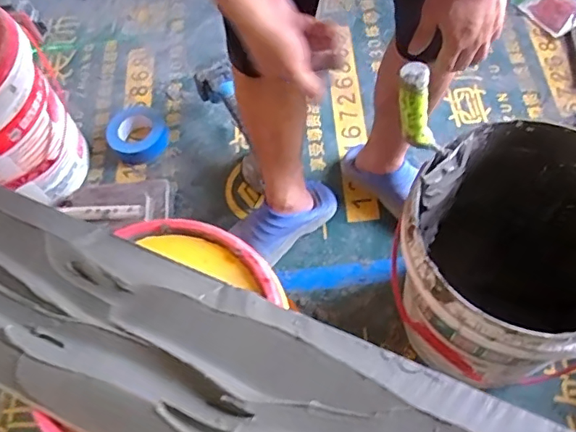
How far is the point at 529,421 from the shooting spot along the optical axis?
53.7cm

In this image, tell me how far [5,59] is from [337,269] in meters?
0.681

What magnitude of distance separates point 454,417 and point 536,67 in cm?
94.9

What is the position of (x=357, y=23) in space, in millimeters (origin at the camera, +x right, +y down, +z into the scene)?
(178, -489, 1353)

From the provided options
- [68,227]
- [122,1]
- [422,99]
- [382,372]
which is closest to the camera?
[382,372]

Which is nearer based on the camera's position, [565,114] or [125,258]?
[125,258]

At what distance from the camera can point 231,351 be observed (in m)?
0.588

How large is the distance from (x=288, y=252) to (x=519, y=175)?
457 mm

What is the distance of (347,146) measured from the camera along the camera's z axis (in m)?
1.157

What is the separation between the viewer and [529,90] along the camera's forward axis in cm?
116.8

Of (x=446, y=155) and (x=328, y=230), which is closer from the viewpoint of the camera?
(x=446, y=155)

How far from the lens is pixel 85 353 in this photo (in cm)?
61.8

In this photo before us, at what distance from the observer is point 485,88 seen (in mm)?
1181

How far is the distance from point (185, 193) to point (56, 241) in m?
0.460

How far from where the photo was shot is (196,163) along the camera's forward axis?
1179 mm

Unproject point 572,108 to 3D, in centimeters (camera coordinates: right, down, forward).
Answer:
(61.4, -23.2, 111.9)

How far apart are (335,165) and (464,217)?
0.351 metres

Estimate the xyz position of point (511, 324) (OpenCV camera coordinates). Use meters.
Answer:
(0.248, 0.121, 0.573)

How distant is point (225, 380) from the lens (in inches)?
22.42

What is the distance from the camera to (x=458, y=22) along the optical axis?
590 mm

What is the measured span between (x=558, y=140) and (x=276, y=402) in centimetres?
50.8

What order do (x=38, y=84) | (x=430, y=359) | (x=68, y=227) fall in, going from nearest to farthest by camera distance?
1. (x=68, y=227)
2. (x=430, y=359)
3. (x=38, y=84)
